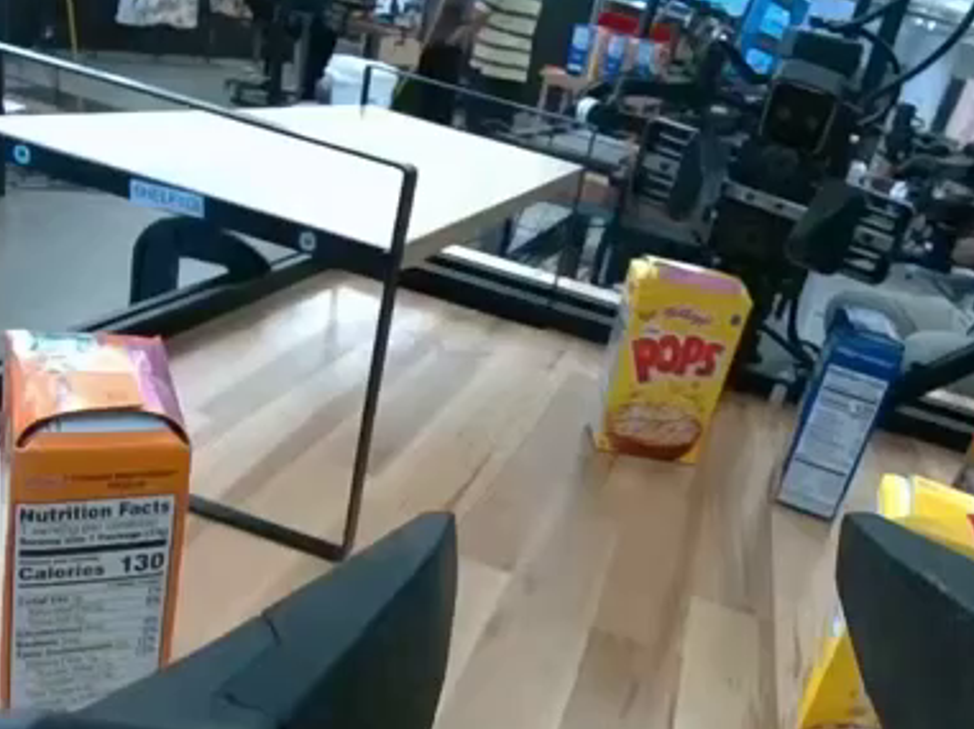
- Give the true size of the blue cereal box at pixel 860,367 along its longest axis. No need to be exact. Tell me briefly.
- 12 centimeters end to end.
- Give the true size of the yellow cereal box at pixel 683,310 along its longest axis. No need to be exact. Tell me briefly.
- 13 centimeters end to end.
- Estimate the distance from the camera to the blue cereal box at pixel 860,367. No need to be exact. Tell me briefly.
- Depth: 50 centimeters.
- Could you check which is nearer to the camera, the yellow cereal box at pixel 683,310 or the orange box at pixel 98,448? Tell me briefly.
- The orange box is closest.
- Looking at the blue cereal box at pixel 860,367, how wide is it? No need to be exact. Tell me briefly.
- It's about 4 centimeters across.
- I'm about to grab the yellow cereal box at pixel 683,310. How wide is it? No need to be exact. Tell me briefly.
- Close to 8 centimeters.
